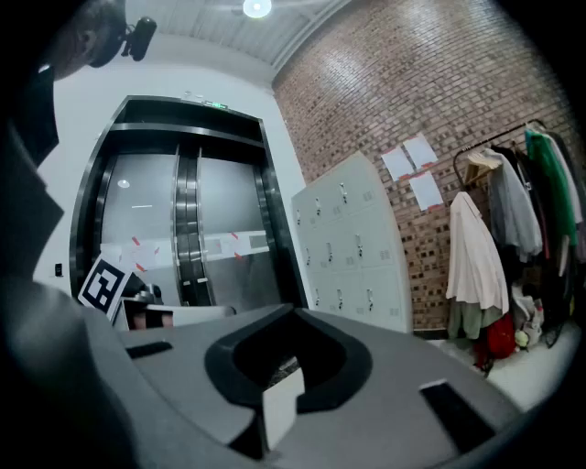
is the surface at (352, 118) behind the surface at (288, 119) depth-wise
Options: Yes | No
No
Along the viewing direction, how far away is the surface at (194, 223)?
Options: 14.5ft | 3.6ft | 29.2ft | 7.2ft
3.6ft
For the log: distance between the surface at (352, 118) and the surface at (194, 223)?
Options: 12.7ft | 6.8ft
6.8ft
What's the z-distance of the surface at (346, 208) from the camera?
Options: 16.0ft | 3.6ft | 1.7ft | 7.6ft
3.6ft
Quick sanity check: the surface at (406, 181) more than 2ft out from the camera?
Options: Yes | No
Yes
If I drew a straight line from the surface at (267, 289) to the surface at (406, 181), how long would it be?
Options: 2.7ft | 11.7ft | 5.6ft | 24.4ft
5.6ft
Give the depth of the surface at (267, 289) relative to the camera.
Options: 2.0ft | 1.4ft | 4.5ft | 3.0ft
4.5ft
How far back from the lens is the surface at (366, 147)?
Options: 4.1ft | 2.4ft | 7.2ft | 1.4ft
4.1ft
